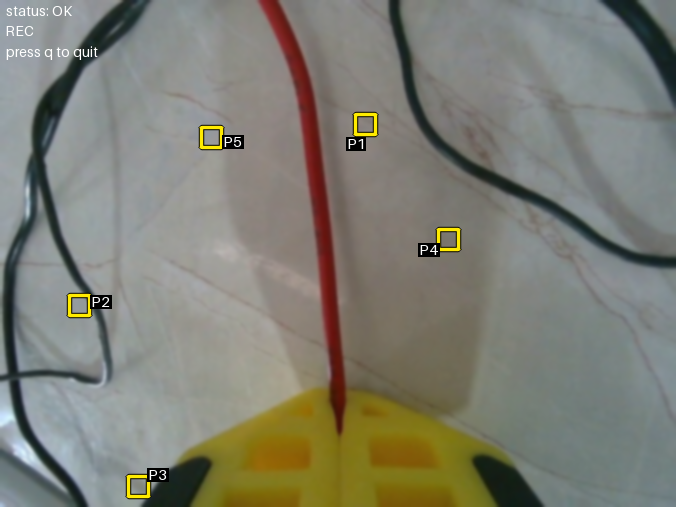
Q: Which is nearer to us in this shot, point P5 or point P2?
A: Point P5.
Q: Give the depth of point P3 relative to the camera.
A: 4.7 inches.
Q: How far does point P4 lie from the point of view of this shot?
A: 3.0 inches.
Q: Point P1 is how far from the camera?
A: 3.1 inches.
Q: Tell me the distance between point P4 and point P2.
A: 3.9 inches.
